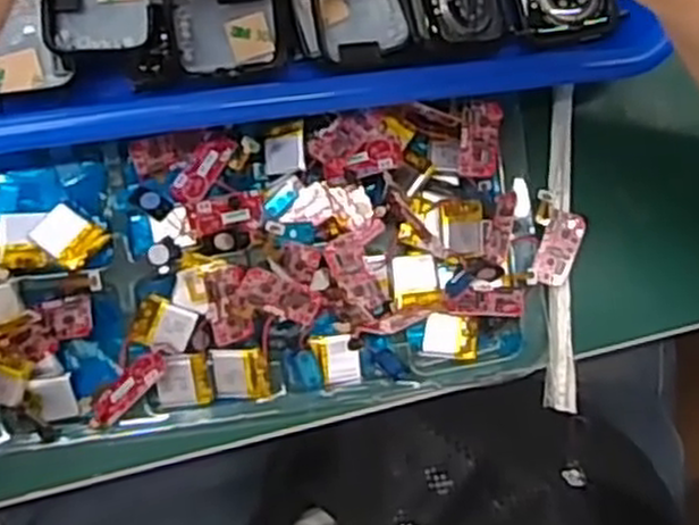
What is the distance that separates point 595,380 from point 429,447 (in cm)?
15.1

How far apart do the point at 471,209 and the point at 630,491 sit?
0.212 m

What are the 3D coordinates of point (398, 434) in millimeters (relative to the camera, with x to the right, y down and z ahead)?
(26, 88, 444)

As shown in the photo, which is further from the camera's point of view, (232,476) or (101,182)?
(232,476)

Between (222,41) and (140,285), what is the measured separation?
9.4 centimetres

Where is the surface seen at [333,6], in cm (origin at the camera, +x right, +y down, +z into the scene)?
(-0.6, -9.5, 31.5)

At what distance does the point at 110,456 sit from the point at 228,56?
6.01 inches

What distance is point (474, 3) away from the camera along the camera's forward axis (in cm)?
30.8

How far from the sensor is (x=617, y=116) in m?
0.348

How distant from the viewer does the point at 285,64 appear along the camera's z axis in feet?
1.044

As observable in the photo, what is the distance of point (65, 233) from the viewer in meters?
0.318

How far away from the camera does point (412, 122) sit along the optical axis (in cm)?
31.9

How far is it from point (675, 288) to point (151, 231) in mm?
211

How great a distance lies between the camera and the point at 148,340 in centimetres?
32.0

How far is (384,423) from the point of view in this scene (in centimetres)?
44.4

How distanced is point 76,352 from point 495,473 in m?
0.223

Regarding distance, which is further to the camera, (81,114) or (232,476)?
(232,476)

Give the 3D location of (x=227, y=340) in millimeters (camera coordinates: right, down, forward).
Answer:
(-43, 28, 315)

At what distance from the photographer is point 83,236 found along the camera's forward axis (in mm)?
319

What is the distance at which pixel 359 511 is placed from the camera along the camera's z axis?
460 mm
